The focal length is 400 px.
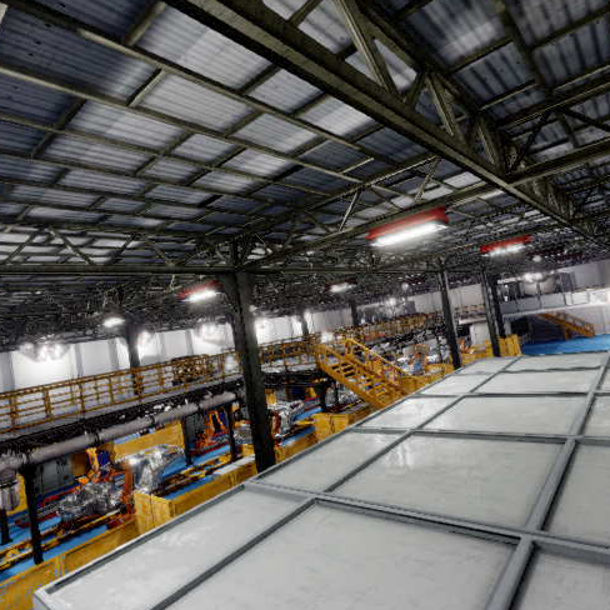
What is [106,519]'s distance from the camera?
15.7 m

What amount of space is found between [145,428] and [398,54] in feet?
49.1

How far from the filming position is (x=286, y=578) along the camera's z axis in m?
2.70

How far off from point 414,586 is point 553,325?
51.9 m

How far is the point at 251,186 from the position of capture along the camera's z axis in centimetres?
838

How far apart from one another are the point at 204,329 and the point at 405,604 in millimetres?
44728

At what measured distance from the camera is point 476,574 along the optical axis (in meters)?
2.37

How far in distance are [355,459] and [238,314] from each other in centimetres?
760

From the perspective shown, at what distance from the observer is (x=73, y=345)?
36238 mm

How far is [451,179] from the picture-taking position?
9850mm

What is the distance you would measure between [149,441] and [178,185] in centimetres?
1999

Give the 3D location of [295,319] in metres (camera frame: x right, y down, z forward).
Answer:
(-1.23, 2.07, 57.87)

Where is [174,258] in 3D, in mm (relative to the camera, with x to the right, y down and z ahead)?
(-4380, -1584, 13757)

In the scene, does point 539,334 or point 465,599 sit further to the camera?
point 539,334

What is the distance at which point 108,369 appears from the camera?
125 feet

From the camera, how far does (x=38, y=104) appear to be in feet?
15.8

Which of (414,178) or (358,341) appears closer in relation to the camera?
(414,178)

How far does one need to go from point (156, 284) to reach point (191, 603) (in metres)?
17.0

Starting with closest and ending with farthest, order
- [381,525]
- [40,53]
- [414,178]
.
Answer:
[381,525] < [40,53] < [414,178]

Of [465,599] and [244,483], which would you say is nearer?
[465,599]

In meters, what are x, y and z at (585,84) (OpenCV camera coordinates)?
(4.40, -3.45, 6.03)

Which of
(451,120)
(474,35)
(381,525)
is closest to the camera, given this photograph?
(381,525)

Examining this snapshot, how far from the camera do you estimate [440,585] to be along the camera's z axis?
2339mm
